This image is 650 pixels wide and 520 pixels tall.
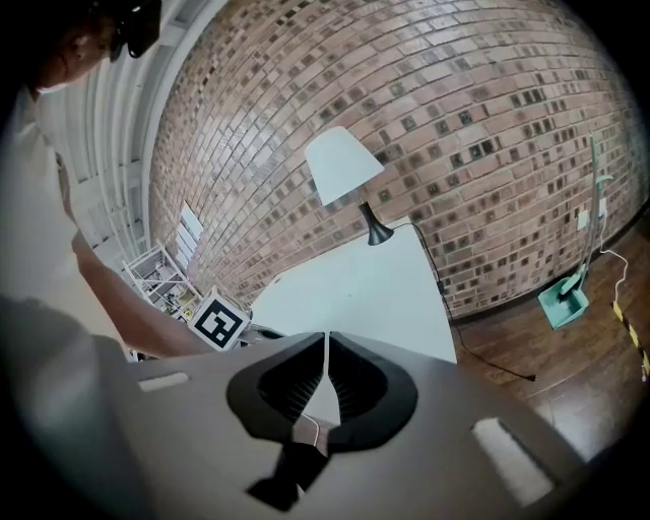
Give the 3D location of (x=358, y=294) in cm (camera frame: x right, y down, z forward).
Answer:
(7.0, 8.3, 34.2)

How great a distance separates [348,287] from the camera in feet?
1.26

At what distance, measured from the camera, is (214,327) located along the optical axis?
0.17 m

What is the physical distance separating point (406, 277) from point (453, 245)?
0.44 m

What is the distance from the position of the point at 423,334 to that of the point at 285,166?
2.341 ft

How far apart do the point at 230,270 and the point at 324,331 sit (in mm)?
1200

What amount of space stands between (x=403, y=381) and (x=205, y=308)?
232mm

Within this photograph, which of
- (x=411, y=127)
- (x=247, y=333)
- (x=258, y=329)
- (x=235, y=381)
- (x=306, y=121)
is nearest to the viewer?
(x=235, y=381)

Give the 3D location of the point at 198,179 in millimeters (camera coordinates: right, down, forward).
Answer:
(-852, -521, 769)

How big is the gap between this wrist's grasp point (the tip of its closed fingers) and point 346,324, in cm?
19.4

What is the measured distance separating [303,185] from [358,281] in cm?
47.1

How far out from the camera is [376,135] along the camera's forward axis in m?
0.43

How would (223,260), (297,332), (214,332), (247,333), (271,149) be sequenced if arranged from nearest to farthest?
1. (214,332)
2. (247,333)
3. (297,332)
4. (271,149)
5. (223,260)

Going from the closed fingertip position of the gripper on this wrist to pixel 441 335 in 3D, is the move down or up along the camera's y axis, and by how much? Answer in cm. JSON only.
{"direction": "down", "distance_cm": 4.7}

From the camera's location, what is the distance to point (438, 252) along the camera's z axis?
0.57 meters

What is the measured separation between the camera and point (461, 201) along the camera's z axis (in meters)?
0.44

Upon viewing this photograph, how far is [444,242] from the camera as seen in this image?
537 millimetres

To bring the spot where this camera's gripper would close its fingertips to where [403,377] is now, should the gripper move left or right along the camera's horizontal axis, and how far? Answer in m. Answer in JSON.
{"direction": "right", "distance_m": 0.037}

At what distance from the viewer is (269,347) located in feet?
0.24

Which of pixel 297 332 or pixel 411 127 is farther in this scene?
pixel 411 127

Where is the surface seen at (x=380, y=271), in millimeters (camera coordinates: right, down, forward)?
(129, 33, 361)

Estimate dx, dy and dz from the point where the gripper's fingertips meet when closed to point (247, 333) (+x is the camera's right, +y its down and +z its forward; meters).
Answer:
(-0.120, 0.067, 0.106)

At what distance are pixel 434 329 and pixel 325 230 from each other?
1.930 ft

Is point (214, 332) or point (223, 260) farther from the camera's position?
point (223, 260)

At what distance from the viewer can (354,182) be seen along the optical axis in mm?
355

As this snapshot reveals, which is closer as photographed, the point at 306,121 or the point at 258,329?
the point at 258,329

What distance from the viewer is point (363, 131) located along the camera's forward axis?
0.43 meters
